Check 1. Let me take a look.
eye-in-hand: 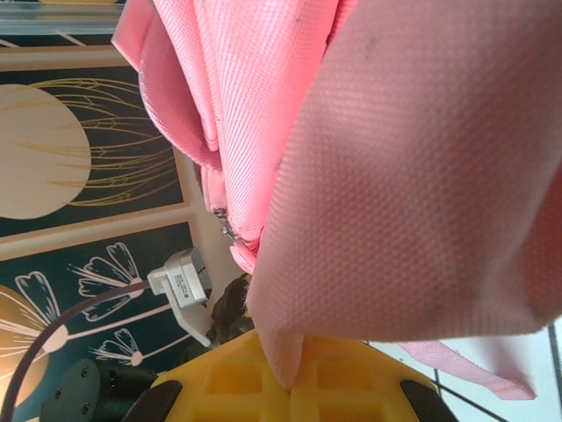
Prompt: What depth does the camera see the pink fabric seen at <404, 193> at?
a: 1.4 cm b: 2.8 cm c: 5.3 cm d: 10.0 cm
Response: c: 5.3 cm

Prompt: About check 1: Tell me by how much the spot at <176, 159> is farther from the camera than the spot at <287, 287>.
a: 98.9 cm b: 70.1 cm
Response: b: 70.1 cm

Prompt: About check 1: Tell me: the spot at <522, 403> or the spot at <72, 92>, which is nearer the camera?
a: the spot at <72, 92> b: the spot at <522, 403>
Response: b: the spot at <522, 403>

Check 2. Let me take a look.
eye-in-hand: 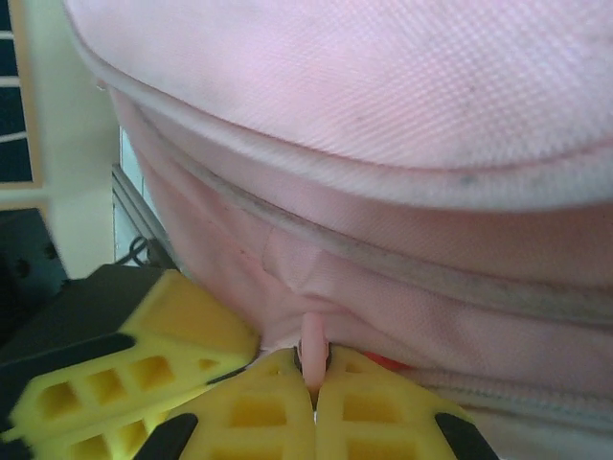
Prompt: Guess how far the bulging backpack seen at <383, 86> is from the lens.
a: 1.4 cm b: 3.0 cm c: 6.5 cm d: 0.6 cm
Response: c: 6.5 cm

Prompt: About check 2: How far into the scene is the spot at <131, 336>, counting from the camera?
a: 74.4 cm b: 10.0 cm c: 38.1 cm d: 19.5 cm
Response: b: 10.0 cm

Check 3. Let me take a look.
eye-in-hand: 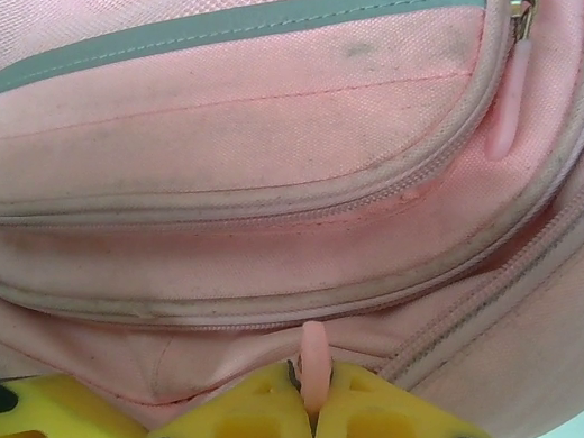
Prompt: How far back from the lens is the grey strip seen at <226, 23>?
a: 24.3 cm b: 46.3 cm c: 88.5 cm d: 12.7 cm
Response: d: 12.7 cm

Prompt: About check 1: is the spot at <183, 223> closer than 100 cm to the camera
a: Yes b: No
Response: a: Yes

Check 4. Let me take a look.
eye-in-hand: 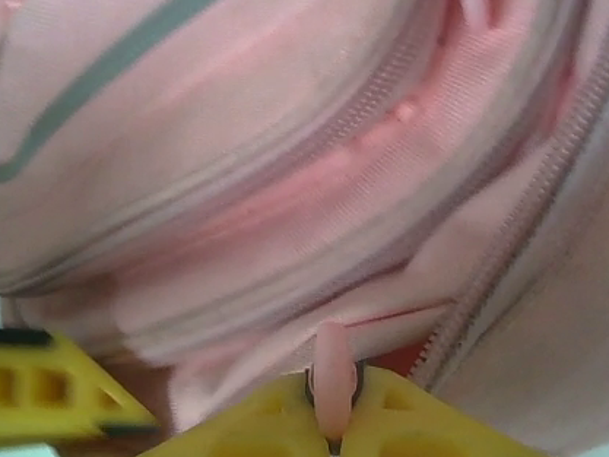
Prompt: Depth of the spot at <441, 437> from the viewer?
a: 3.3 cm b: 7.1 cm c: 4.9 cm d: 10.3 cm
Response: b: 7.1 cm

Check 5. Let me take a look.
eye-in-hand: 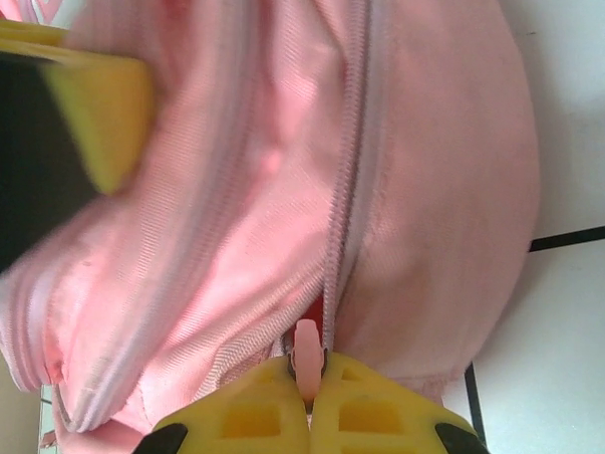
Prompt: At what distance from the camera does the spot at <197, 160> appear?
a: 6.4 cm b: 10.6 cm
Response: b: 10.6 cm

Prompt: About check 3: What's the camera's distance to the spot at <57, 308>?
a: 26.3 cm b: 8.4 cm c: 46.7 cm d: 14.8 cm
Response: d: 14.8 cm

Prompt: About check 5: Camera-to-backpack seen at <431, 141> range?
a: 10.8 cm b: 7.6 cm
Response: a: 10.8 cm

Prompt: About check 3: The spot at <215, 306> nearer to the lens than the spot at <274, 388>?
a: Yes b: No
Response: b: No

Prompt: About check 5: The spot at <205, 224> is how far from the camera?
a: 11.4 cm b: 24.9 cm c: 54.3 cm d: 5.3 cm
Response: a: 11.4 cm

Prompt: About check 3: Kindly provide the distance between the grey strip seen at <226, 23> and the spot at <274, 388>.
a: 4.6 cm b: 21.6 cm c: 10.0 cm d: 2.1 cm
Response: c: 10.0 cm

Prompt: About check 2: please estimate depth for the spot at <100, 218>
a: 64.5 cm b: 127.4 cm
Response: a: 64.5 cm

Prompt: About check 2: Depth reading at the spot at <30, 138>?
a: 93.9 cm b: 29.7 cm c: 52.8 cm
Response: c: 52.8 cm

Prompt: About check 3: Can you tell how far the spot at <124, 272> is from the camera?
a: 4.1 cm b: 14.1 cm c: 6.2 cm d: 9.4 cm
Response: b: 14.1 cm

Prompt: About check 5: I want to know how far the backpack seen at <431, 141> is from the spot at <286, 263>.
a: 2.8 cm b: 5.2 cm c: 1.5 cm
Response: b: 5.2 cm

